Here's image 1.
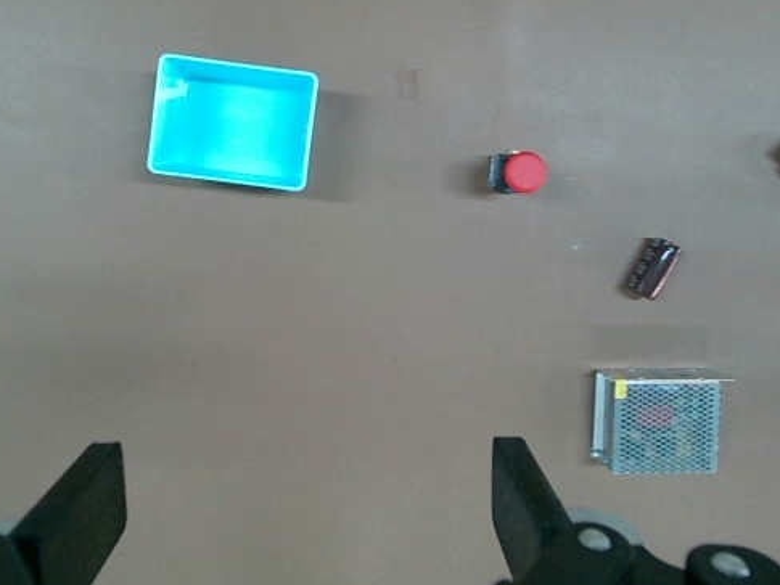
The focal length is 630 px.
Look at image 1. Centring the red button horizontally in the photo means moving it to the left.
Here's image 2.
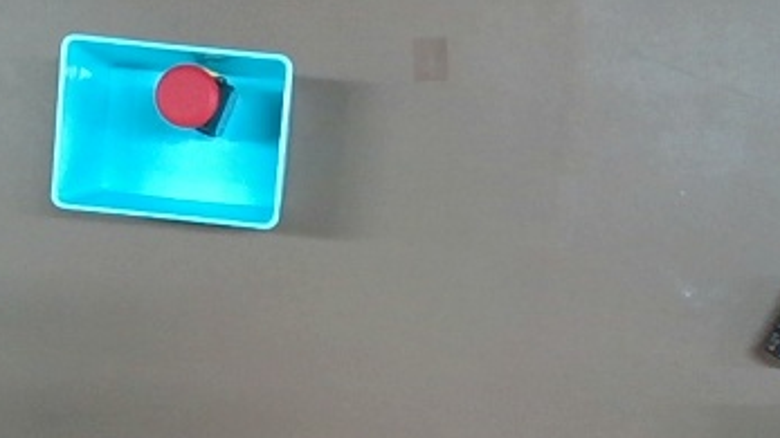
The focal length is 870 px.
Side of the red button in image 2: left.
